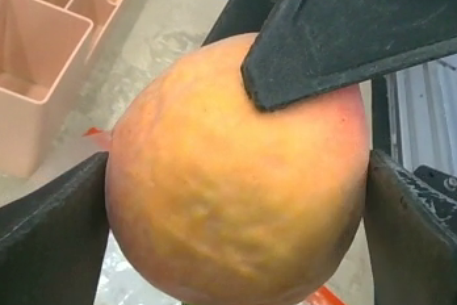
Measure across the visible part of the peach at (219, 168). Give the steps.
Real size: about 6.4 cm
Endpoints: (120, 118), (352, 236)
Apparent size = sqrt((352 - 120)^2 + (236 - 118)^2) = 260 px
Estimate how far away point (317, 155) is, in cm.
11.6
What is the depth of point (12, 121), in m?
0.313
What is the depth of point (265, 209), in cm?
11.0
